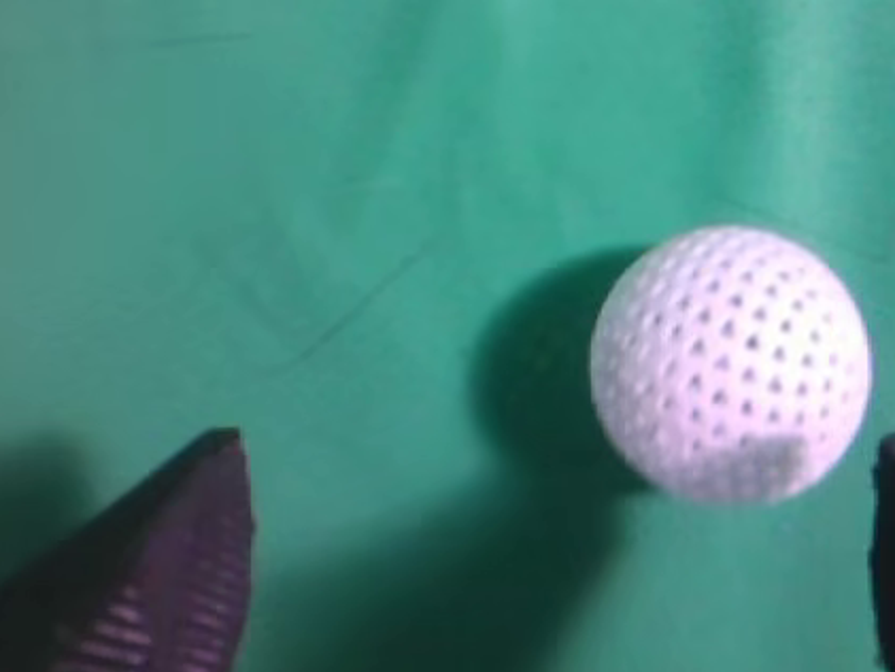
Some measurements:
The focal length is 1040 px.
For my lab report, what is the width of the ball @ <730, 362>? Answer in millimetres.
41 mm
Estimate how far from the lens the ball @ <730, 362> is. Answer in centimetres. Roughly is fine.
14 cm
